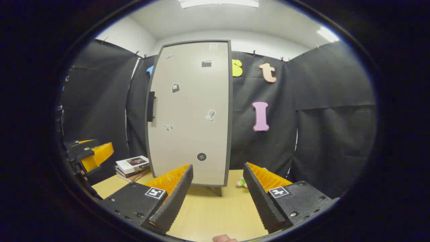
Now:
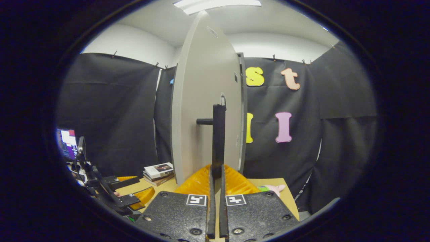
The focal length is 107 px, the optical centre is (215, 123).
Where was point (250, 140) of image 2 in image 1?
hidden
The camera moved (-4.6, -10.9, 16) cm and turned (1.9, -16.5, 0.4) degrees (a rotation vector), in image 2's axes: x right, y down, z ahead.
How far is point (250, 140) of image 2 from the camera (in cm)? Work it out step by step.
Match in image 1: hidden, so can't triangulate
Depth ~ 85.6 cm
